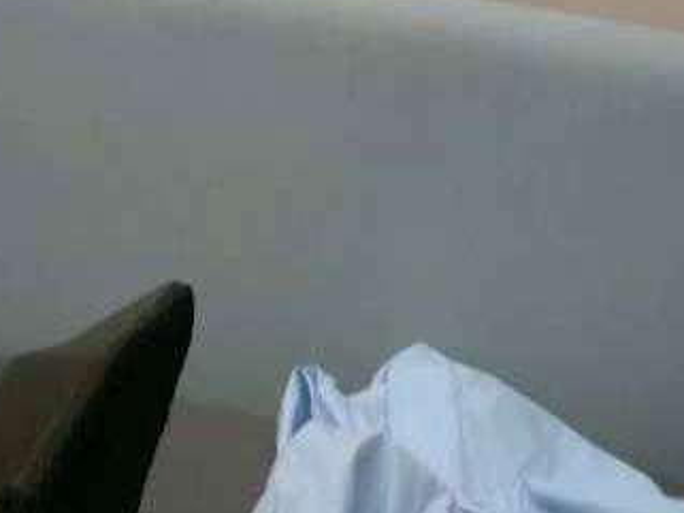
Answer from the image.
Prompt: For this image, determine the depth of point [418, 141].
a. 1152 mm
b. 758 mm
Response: b

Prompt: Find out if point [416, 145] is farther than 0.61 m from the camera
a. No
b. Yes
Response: b

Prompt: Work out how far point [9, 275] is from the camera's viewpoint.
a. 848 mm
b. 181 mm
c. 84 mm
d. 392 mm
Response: a

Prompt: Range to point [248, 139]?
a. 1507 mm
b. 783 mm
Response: b

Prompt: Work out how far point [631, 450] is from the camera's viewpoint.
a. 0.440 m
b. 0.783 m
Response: b

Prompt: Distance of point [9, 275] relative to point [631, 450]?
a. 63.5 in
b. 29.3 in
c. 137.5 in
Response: b

